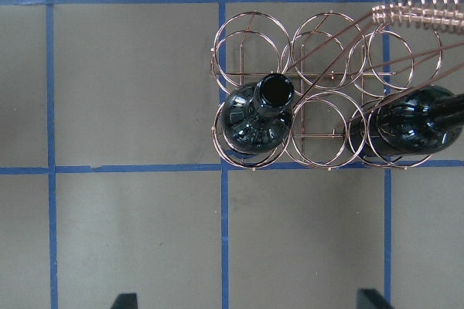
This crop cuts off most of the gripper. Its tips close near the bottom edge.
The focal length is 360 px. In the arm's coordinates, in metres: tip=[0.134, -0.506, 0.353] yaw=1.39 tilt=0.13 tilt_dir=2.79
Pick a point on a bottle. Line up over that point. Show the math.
Bottle: at (260, 101)
Spot straight below the gripper: (222, 214)
Error right in the picture: about 0.022 m
Error up in the picture: about 0.110 m
Picture right, in the arm's axes = (cos(yaw), sin(yaw)) = (cos(1.39), sin(1.39)) = (0.180, 0.984)
Picture up, in the arm's axes = (-sin(yaw), cos(yaw)) = (-0.984, 0.180)
Move = error right * picture right + error up * picture up = 0.022 * (0.180, 0.984) + 0.110 * (-0.984, 0.180) = (-0.104, 0.041) m
New position = tip + move = (0.134, -0.506) + (-0.104, 0.041) = (0.030, -0.465) m
Distance to move = sqrt((-0.104)^2 + 0.041^2) = 0.112 m
Lined up to begin with (within 0.02 m)? 0.112 >= 0.02, so no
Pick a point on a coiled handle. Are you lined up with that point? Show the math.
Coiled handle: at (438, 12)
Spot straight below the gripper: (222, 214)
Error right in the picture: about 0.109 m
Error up in the picture: about 0.142 m
Picture right, in the arm's axes = (cos(yaw), sin(yaw)) = (cos(1.39), sin(1.39)) = (0.180, 0.984)
Picture up, in the arm's axes = (-sin(yaw), cos(yaw)) = (-0.984, 0.180)
Move = error right * picture right + error up * picture up = 0.109 * (0.180, 0.984) + 0.142 * (-0.984, 0.180) = (-0.120, 0.133) m
New position = tip + move = (0.134, -0.506) + (-0.120, 0.133) = (0.014, -0.373) m
Distance to move = sqrt((-0.120)^2 + 0.133^2) = 0.179 m
Lined up (within 0.02 m)? 0.179 >= 0.02, so no
